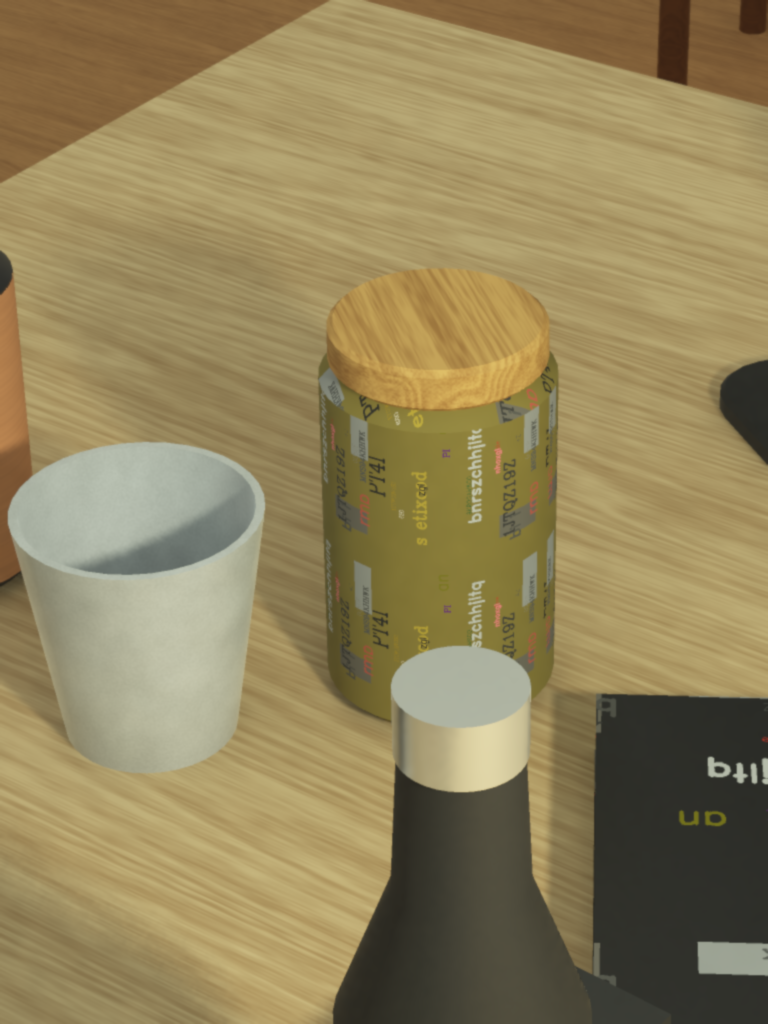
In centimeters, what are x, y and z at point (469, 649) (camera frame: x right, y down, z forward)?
(1.9, 3.0, 64.8)

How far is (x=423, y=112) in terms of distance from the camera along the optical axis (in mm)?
1426

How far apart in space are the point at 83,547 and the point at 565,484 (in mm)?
217

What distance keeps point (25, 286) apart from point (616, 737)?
43.0 cm

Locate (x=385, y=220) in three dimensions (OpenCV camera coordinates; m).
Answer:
(0.001, -0.131, 1.330)

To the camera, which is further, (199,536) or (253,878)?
(199,536)

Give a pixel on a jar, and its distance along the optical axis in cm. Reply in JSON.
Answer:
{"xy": [437, 476], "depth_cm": 94.7}

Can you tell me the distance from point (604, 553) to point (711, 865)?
213 mm

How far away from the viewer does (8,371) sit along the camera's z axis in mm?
1046

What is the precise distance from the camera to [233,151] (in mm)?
1393

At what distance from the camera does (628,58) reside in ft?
9.881

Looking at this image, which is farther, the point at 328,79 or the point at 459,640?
the point at 328,79

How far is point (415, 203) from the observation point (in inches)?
52.92

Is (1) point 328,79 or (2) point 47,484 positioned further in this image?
(1) point 328,79

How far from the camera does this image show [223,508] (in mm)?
999

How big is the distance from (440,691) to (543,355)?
332 mm

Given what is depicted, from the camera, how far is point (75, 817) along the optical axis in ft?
3.188

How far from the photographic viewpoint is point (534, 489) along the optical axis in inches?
38.06
